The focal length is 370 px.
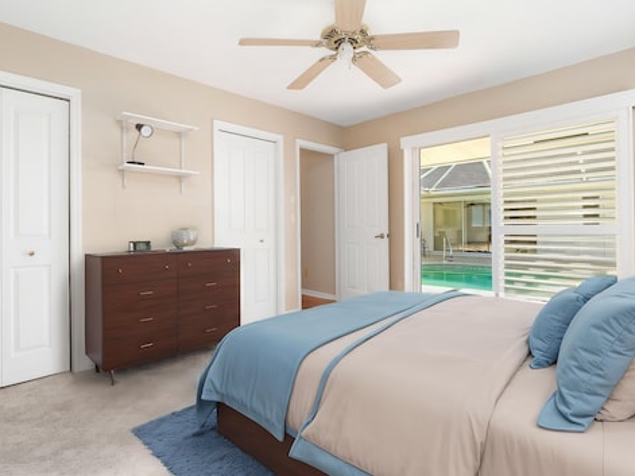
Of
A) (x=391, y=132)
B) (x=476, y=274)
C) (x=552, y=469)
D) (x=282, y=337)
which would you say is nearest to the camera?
(x=552, y=469)

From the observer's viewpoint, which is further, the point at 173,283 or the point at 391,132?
the point at 391,132

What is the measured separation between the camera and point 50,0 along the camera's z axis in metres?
2.33

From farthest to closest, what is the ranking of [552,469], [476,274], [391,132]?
[476,274] > [391,132] > [552,469]

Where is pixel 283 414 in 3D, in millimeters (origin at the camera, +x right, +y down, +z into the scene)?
(-139, 716, 1529)

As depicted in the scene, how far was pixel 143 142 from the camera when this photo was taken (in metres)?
3.31

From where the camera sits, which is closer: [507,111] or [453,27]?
[453,27]

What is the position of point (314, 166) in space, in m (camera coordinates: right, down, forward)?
(-0.05, -1.15, 5.87)

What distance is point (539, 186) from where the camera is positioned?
3.60 m

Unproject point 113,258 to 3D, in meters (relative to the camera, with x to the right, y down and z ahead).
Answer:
(-1.49, 0.14, 2.68)

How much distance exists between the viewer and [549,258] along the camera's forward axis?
3.57 meters

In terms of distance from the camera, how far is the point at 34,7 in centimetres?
240

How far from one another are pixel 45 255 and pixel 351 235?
347 centimetres

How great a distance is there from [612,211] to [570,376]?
2.87 m

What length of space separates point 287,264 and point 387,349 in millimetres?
3099

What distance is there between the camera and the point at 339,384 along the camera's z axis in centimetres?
140

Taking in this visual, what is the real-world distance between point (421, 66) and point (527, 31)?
0.87 metres

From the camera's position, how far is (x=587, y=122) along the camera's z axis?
3.32 metres

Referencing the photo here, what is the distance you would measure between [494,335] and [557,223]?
7.73ft

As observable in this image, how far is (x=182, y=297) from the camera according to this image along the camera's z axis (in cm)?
310

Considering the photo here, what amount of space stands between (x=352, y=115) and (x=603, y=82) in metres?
2.60

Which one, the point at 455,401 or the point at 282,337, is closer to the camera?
the point at 455,401

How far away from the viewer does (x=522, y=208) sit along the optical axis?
3731 mm
